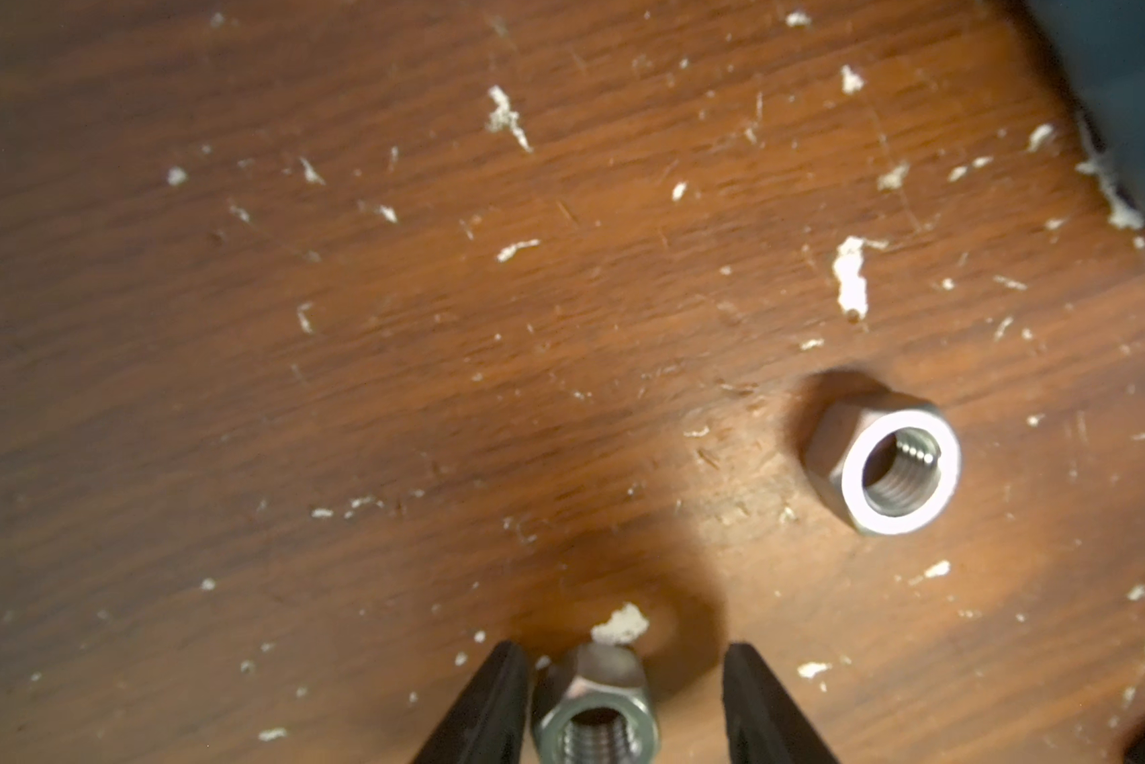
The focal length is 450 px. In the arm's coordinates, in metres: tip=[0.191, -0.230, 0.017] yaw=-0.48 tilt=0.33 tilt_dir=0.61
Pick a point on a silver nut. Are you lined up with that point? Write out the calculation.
Silver nut: pixel (598, 715)
Going straight down, the gripper lands at: (619, 653)
Error right in the image ~ -0.004 m
Error up in the image ~ -0.013 m
Image right, in the arm's axes = (cos(yaw), sin(yaw)) = (cos(-0.48), sin(-0.48)) = (0.887, -0.462)
Image up, in the arm's axes = (-sin(yaw), cos(yaw)) = (0.462, 0.887)
Move = error right * image right + error up * image up = -0.004 * (0.887, -0.462) + (-0.013) * (0.462, 0.887) = (-0.010, -0.010) m
Target = tip + move = (0.191, -0.230) + (-0.010, -0.010) = (0.181, -0.240) m
Length of the move = sqrt((-0.010)**2 + (-0.010)**2) = 0.014 m
Lined up (within 0.02 m)? 0.014 < 0.02, so yes
